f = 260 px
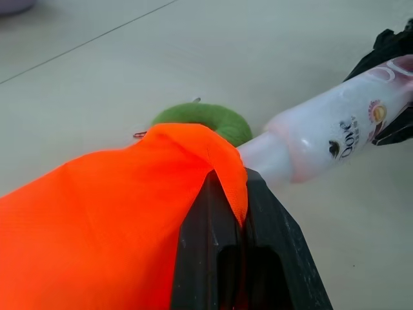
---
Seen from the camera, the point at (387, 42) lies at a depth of 179 millimeters.
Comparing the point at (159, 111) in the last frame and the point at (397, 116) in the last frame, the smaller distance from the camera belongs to the point at (397, 116) in the last frame.
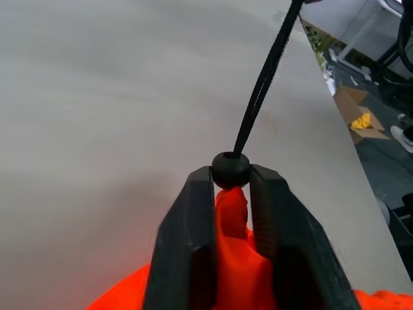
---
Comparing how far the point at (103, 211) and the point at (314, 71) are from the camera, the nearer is the point at (103, 211).
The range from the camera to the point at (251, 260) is 67 millimeters.
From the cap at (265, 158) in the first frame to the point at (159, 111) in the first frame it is 139 millimeters.
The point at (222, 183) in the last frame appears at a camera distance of 97 millimeters.
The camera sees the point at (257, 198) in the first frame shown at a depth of 68 millimeters.
